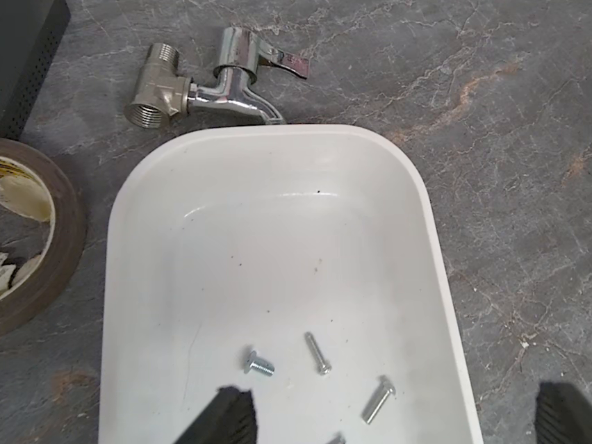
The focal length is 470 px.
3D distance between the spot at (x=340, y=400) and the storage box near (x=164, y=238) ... 13.4 cm
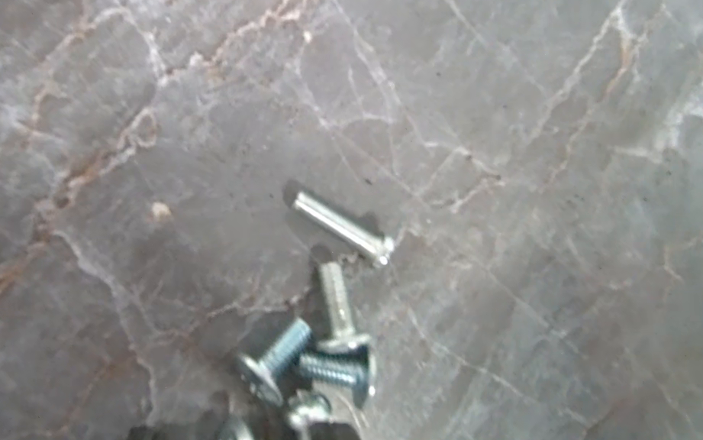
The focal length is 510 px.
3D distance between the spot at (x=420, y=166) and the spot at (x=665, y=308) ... 7.8 cm
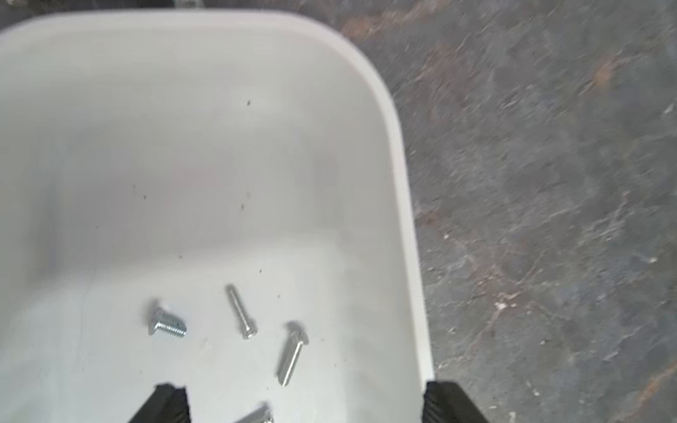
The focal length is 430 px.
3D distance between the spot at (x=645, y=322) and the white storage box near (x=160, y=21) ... 30.6 cm
